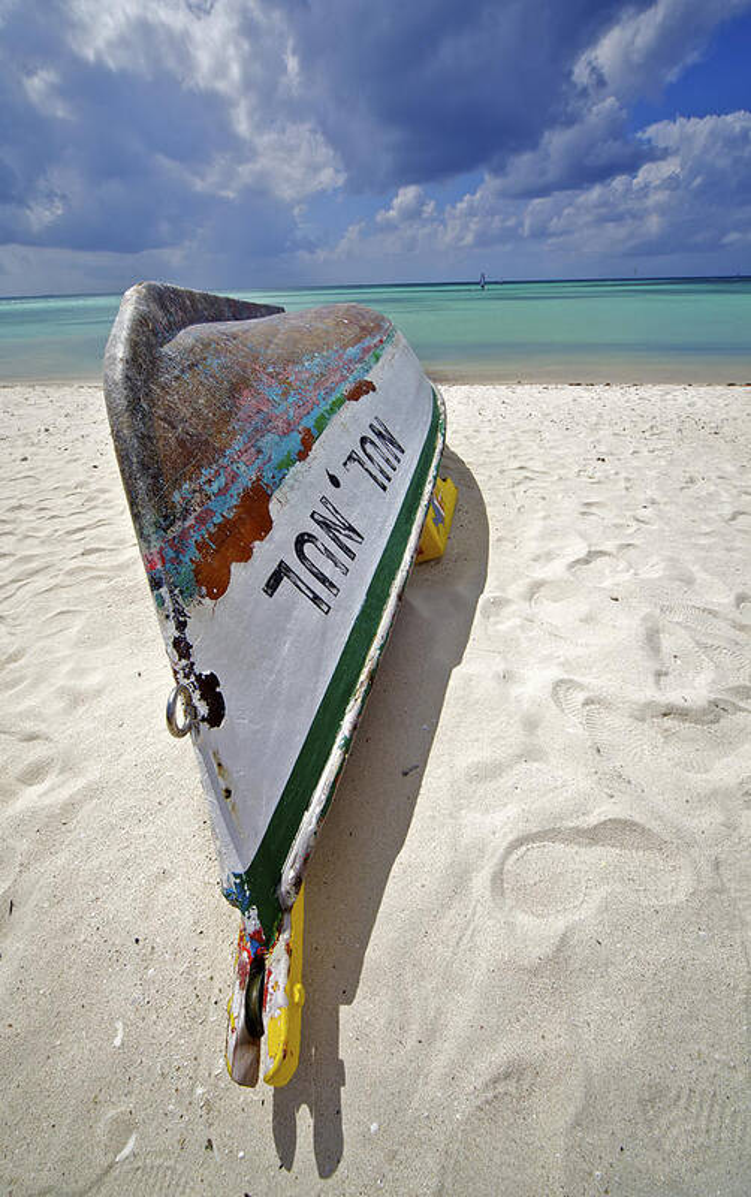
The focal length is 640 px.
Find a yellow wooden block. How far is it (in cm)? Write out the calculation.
Location: (290, 1012)
Endpoints: (279, 1087), (304, 886)
Size in pixels = sqrt((304 - 279)^2 + (1087 - 886)^2) = 203 px
Real size ≈ 25.5 cm
Depth = focal length * real size / size in pixels = 640 * 25.5 / 203 = 80.4 cm
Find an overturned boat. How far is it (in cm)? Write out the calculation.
Location: (267, 576)
Endpoints: (267, 307), (273, 1079)
Size in pixels = sqrt((273 - 267)^2 + (1079 - 307)^2) = 772 px
Real size ≈ 127.4 cm
Depth = focal length * real size / size in pixels = 640 * 127.4 / 772 = 105.6 cm
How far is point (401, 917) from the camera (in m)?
0.999
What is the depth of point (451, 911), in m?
0.995
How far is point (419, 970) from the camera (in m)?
0.940
